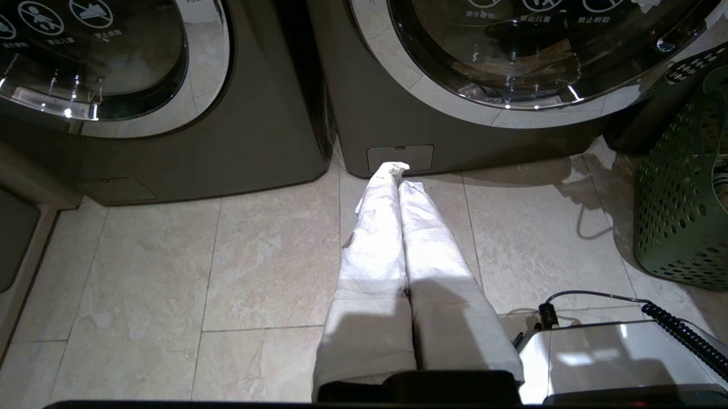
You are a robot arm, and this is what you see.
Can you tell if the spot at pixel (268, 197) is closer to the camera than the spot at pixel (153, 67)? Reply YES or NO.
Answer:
NO
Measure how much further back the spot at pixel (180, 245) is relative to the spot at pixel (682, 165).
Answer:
It's 0.277 meters deeper.
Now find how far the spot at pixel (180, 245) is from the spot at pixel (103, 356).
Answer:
Close to 0.315 meters.
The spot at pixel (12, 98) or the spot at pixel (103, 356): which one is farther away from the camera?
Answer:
The farther one is the spot at pixel (103, 356).
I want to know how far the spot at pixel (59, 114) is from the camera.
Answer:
Estimated at 0.707 meters.
